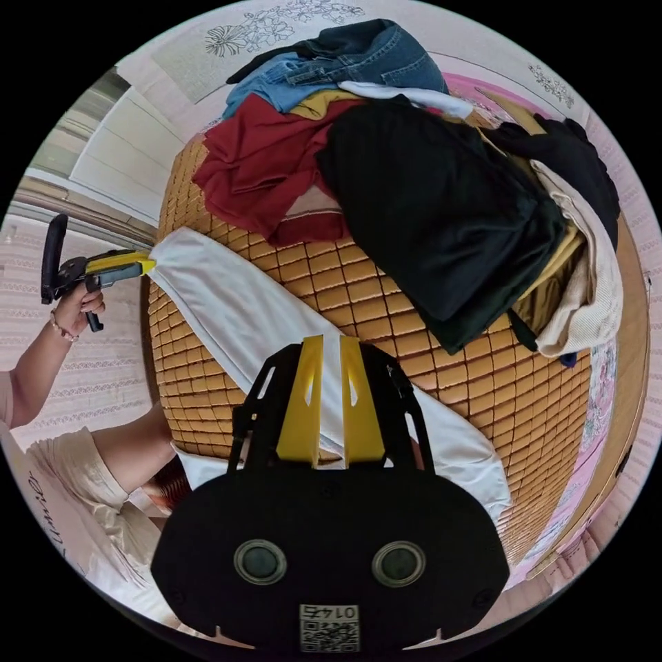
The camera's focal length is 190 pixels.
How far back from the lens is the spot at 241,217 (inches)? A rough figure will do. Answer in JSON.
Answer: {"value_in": 10}
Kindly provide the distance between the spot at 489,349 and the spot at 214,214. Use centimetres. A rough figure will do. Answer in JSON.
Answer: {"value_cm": 47}
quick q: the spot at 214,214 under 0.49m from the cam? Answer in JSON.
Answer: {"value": true}
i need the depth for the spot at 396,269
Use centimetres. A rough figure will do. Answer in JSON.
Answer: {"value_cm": 18}
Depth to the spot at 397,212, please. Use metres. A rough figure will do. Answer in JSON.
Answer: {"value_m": 0.16}
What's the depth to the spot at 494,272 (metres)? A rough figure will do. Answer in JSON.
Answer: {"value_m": 0.14}
